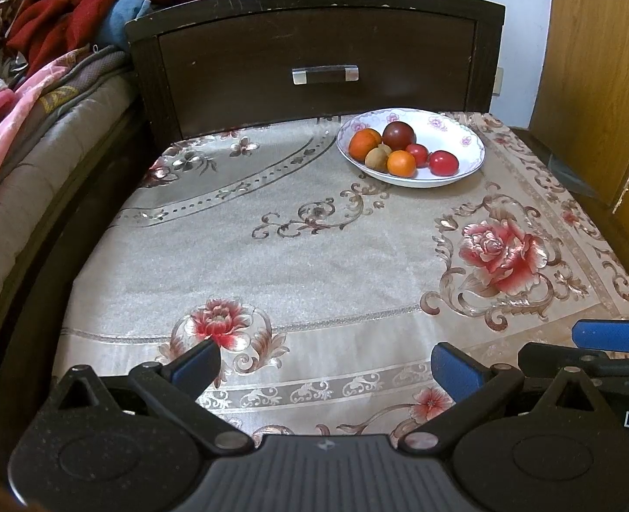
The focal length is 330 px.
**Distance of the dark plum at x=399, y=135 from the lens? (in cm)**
It's roughly 36.6 cm from the lens.

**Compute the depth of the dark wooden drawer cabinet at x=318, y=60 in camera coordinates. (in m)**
The dark wooden drawer cabinet at x=318, y=60 sits about 0.394 m away.

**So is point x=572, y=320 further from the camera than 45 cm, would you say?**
No.

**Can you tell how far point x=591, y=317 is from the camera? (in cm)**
The camera is 21.2 cm from point x=591, y=317.

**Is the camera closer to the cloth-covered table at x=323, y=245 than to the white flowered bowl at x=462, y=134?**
Yes.

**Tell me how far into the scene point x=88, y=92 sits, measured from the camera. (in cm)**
Roughly 29.8 cm.

